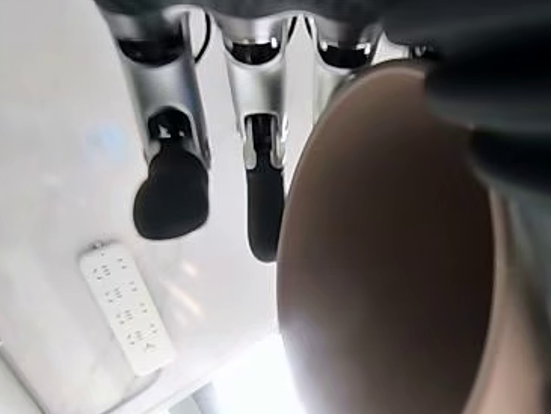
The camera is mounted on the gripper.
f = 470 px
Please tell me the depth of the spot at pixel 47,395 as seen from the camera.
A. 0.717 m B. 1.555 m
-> A. 0.717 m
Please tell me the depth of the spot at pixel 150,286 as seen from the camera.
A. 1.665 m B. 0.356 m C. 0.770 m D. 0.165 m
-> C. 0.770 m
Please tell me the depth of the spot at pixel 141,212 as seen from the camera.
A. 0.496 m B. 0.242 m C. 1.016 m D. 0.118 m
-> D. 0.118 m
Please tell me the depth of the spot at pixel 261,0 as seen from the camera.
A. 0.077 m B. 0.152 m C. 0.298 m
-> A. 0.077 m
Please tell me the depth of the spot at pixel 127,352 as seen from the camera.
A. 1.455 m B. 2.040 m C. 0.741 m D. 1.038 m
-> C. 0.741 m
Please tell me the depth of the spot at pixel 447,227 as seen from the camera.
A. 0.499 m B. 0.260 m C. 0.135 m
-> C. 0.135 m
